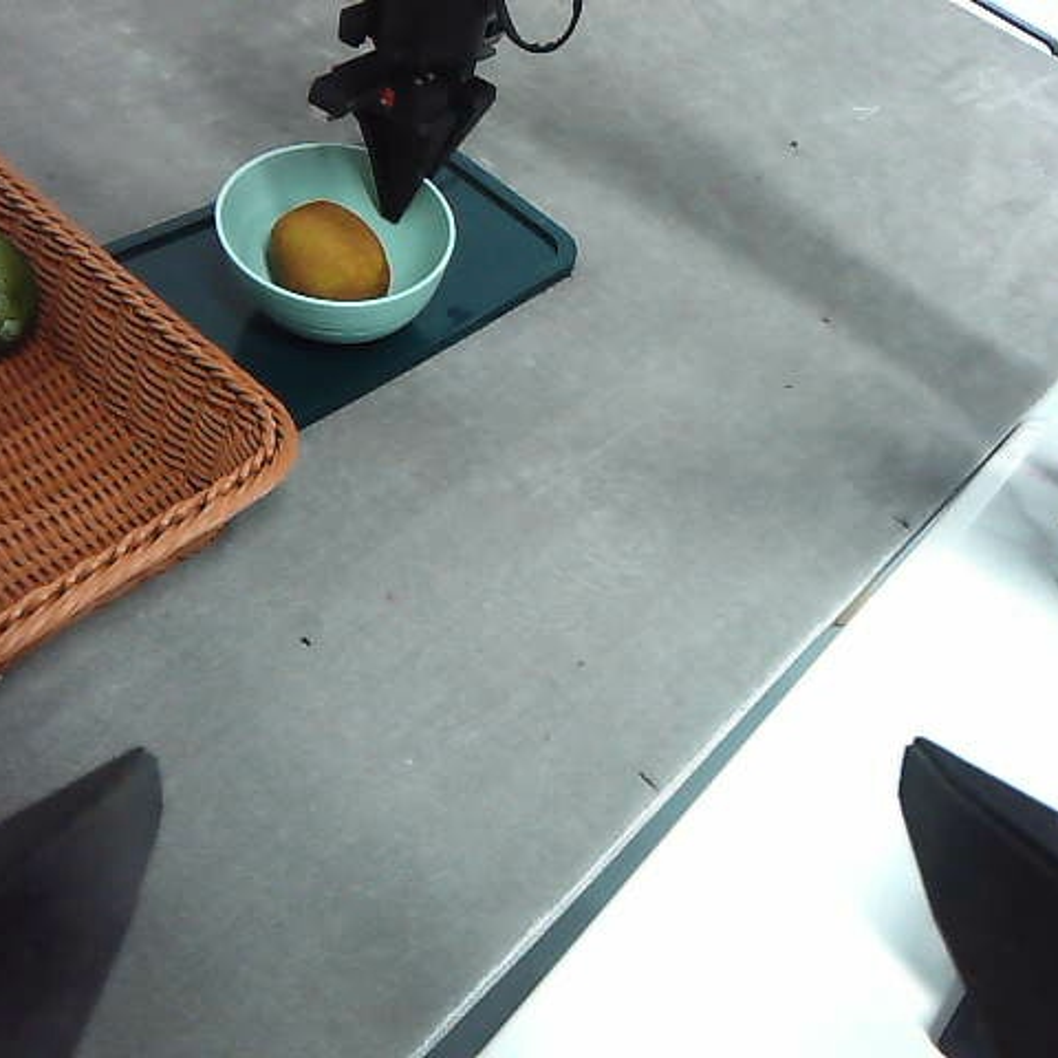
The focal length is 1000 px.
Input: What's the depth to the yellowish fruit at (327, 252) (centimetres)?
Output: 51.4 centimetres from the camera.
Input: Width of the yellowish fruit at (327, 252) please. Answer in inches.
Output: I'd put it at 2.4 inches.
